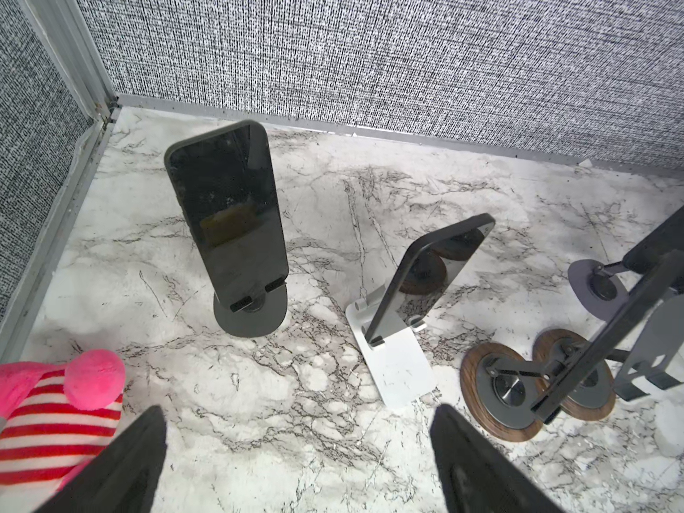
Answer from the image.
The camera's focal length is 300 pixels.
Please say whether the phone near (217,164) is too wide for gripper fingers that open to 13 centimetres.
no

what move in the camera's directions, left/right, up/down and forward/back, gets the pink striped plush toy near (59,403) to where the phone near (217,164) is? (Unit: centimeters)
right by 12.3 / up by 15.9 / back by 2.0

